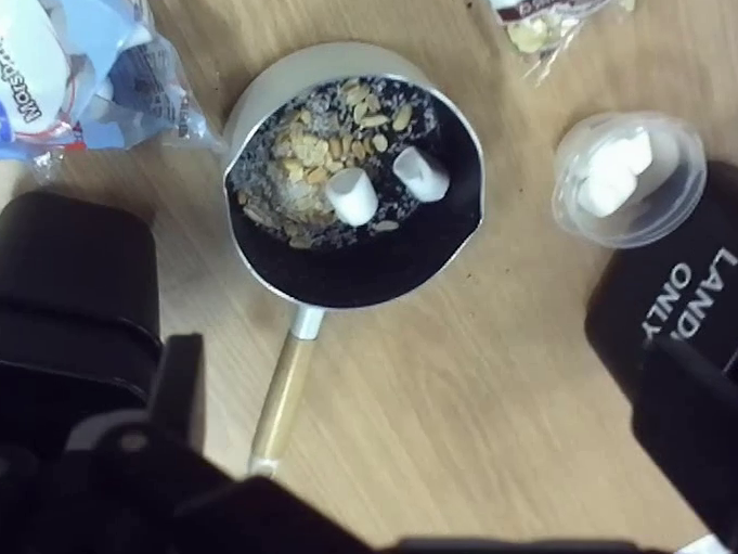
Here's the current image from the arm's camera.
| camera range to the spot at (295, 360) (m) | 0.58 |
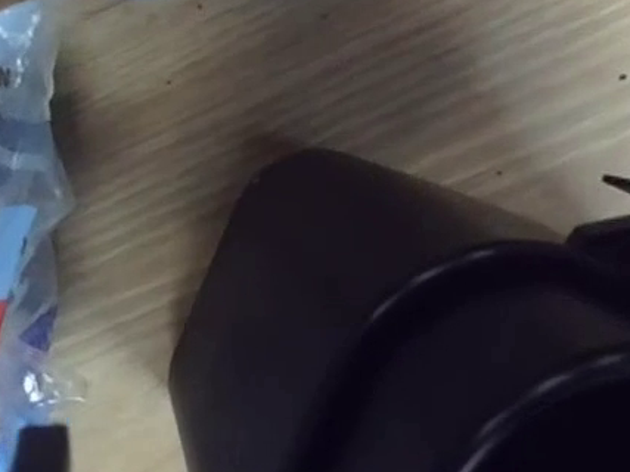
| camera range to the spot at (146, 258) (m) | 0.36 |
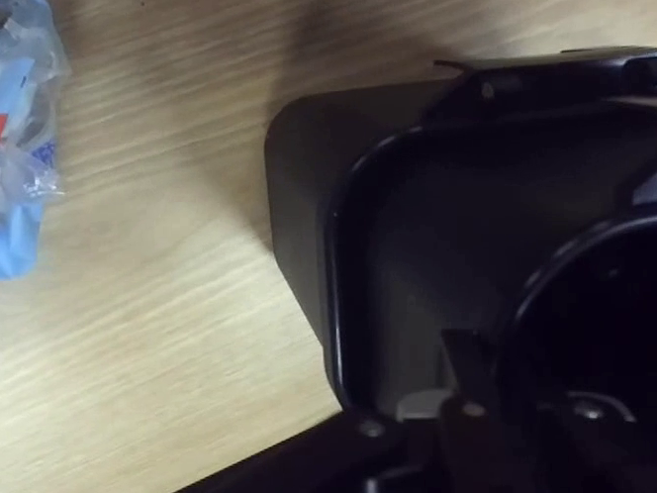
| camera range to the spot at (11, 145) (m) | 0.28 |
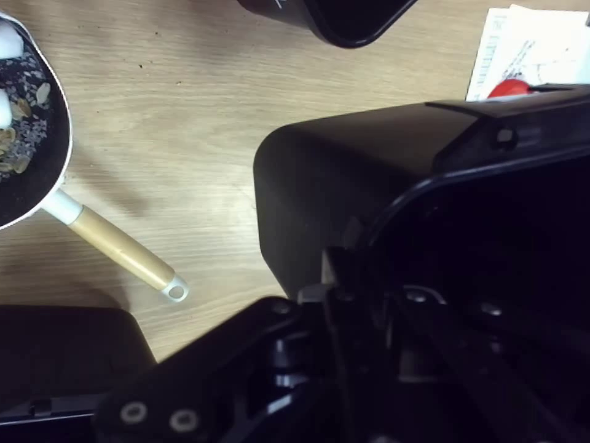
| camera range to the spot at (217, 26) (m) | 0.41 |
